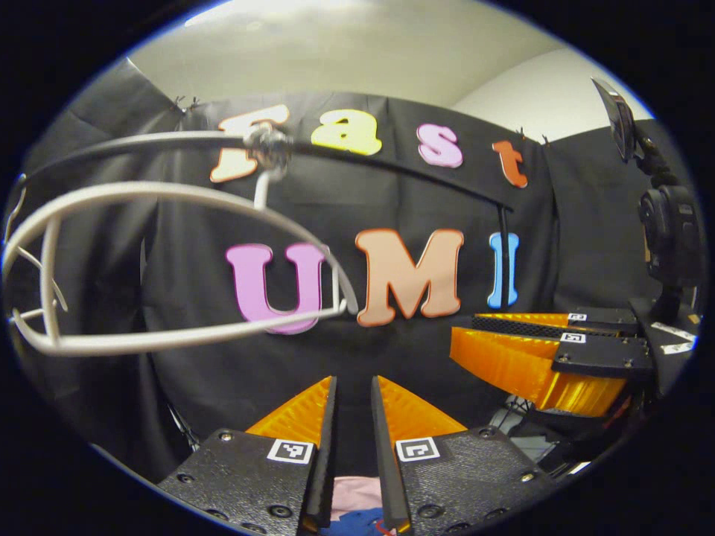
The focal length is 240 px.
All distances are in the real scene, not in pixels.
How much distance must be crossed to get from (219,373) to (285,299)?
0.141 meters

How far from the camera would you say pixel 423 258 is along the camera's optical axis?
247 millimetres

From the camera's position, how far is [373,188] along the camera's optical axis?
236 mm

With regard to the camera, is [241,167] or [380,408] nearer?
[380,408]

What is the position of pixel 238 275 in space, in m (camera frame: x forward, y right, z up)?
(0.225, -0.123, -0.009)

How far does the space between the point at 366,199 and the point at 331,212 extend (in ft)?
0.130

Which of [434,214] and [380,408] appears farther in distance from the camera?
[434,214]

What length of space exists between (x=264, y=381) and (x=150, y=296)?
0.183 meters

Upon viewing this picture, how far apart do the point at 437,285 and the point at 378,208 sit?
0.376 feet

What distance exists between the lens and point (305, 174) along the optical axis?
0.223 meters

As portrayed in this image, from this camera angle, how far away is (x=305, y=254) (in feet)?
0.757

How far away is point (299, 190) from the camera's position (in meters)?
0.223

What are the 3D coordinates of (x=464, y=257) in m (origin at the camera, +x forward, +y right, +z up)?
(0.262, 0.126, 0.014)

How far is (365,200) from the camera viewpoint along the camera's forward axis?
9.26 inches

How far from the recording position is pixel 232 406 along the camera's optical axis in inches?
9.21

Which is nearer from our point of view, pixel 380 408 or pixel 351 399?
pixel 380 408

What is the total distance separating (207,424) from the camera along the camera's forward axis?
23.0 cm

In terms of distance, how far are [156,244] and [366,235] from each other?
245 millimetres

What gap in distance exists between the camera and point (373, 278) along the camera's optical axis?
0.780 feet

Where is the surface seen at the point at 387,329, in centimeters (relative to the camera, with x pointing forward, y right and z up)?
(24.7, 3.3, -7.5)

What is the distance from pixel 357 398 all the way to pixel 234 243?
249mm
